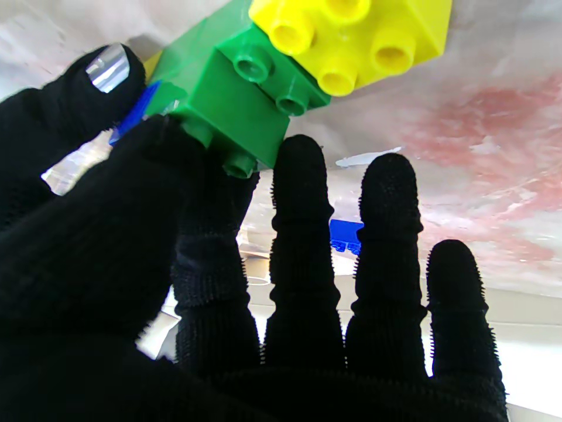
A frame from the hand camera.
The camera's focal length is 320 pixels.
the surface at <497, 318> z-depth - 37.0 centimeters
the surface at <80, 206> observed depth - 6.1 centimeters
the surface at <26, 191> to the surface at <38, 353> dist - 8.6 centimeters
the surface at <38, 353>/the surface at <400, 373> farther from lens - The surface at <400, 373>
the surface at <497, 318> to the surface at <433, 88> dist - 37.4 centimeters
